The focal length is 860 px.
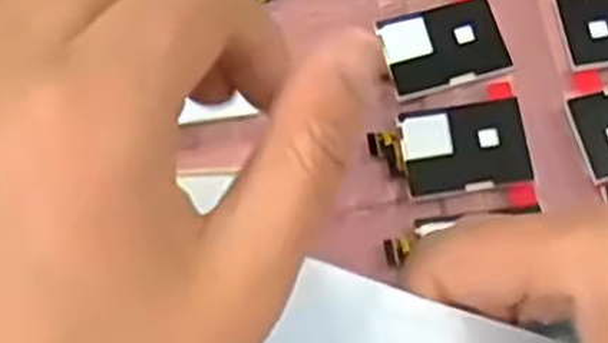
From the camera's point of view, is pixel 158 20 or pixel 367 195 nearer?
pixel 158 20

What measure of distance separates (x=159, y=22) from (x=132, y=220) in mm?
39

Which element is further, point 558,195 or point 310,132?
point 558,195

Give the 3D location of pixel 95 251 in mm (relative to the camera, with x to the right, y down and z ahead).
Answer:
(-34, 13, 145)

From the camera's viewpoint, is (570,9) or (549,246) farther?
(570,9)

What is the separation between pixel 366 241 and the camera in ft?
1.048

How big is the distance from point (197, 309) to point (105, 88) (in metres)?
0.042

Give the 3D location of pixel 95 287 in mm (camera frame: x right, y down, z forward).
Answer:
(-34, 19, 145)

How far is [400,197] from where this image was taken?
0.318m

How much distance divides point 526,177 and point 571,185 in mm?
16

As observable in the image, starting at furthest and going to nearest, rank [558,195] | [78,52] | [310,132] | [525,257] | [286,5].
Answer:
[286,5] > [558,195] > [525,257] > [310,132] > [78,52]

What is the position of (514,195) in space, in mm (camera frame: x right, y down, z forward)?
(77, 9, 310)

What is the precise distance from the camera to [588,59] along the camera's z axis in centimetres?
32.8

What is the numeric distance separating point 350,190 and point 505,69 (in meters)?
0.078

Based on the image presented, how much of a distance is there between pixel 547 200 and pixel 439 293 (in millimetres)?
118

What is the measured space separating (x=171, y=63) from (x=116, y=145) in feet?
0.070

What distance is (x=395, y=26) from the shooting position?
0.342m

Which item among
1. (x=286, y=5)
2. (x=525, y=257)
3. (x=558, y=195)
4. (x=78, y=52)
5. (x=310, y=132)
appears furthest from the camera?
(x=286, y=5)

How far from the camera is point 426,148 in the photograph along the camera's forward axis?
1.045ft

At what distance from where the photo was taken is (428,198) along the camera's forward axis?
0.313 metres

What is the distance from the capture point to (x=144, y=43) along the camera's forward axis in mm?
157

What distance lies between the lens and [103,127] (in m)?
0.148

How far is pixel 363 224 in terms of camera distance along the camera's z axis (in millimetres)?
320
